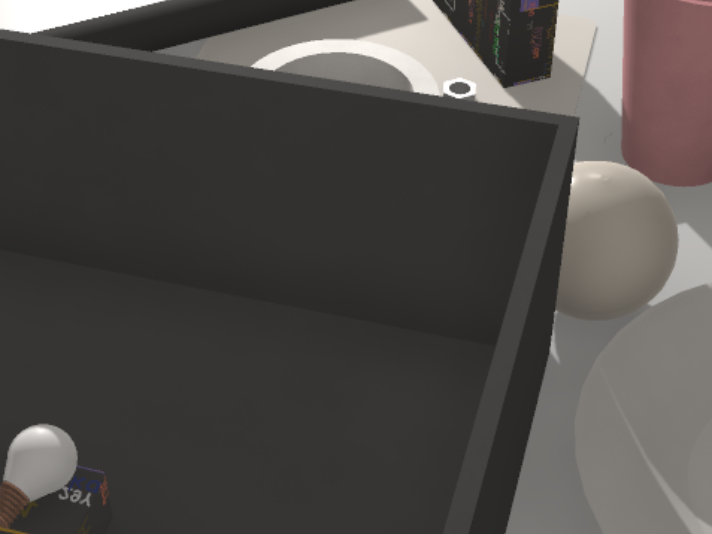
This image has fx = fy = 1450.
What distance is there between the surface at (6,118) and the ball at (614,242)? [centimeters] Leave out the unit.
25.3
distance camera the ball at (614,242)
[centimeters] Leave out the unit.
57.6
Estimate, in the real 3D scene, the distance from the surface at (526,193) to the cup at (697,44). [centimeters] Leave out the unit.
13.2
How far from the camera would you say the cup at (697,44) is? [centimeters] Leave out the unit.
62.8
